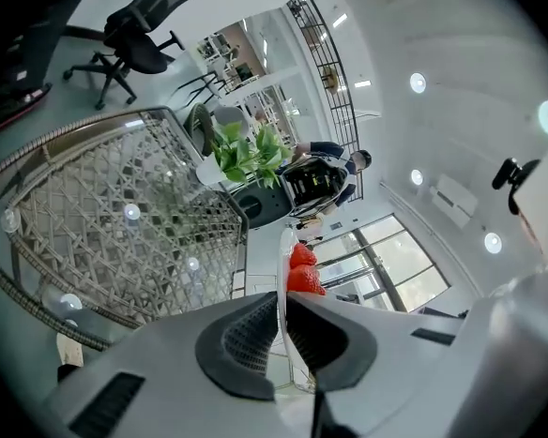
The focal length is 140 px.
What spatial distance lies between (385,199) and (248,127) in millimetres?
6621

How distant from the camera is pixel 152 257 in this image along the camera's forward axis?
0.229 meters

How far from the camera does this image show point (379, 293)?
3.538 m

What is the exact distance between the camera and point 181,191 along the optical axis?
374 mm

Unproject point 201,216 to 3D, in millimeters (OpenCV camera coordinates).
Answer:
(-232, -10, 426)

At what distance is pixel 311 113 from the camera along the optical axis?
384.8 centimetres

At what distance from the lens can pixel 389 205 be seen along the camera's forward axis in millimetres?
5217

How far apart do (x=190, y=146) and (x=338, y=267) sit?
5.262m

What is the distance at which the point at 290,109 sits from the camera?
404.3cm

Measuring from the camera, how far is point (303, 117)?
4.219m

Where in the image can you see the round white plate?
(283, 257)

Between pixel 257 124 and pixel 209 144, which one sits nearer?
pixel 209 144

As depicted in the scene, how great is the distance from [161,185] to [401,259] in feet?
20.108

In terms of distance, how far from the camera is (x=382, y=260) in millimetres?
4113

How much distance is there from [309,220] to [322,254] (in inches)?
55.35

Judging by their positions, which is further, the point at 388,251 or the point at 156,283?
the point at 388,251

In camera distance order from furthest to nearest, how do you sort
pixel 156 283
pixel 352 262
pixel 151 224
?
pixel 352 262
pixel 151 224
pixel 156 283

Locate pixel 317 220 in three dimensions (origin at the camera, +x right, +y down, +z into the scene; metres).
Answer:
(1.628, 0.066, 5.127)
